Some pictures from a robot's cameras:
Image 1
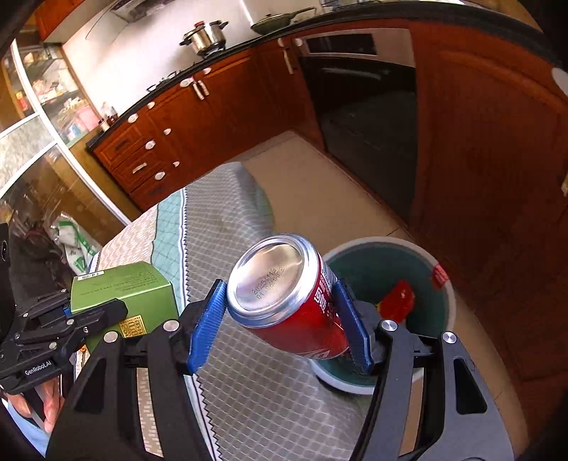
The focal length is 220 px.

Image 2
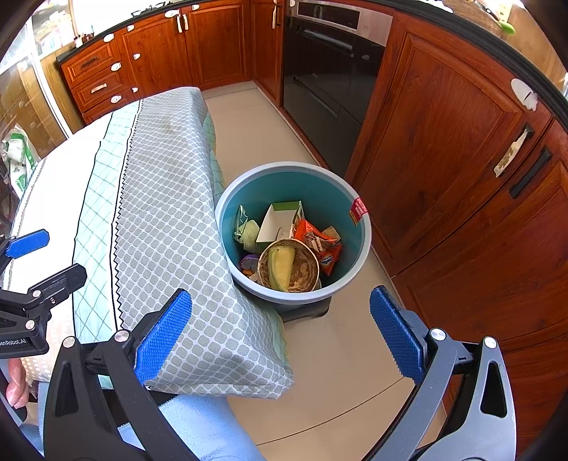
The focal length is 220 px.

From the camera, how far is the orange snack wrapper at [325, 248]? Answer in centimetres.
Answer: 36.7 centimetres
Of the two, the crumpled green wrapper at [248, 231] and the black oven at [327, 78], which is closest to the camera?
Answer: The crumpled green wrapper
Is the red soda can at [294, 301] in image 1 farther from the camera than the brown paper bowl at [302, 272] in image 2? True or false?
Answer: False
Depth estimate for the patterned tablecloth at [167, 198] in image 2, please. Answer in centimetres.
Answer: 23.7 centimetres
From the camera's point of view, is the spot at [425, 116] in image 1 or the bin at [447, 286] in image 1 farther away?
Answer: The spot at [425, 116] in image 1
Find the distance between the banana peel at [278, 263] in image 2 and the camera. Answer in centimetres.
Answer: 35.8 centimetres
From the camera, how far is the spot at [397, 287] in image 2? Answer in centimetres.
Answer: 56.5 centimetres
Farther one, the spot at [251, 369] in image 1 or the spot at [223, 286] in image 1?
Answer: The spot at [251, 369] in image 1
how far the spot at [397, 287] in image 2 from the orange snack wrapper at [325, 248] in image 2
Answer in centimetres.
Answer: 36.4 centimetres
